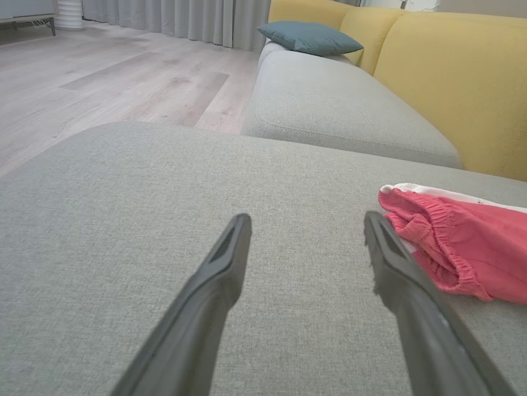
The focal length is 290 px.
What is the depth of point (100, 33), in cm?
265.4
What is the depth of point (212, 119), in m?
1.441
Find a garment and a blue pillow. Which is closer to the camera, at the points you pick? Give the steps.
Garment: at (517, 266), depth: about 23.1 cm
Blue pillow: at (309, 36), depth: about 159.5 cm
Depths: 23.1 < 159.5
Closer: garment
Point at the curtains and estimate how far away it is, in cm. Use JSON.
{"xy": [212, 0], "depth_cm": 315.4}
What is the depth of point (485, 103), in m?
0.739
